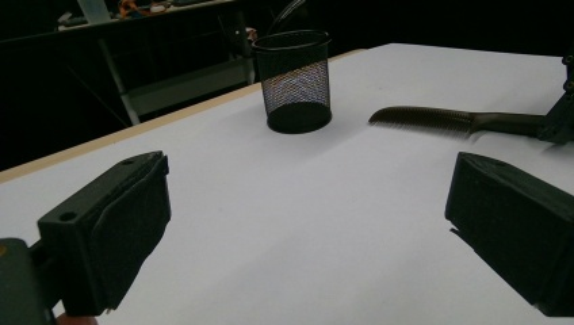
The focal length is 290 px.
Answer: to be horizontally centred in the photo, the comb moves left.
Left/right direction to push the cup to the comb: right.
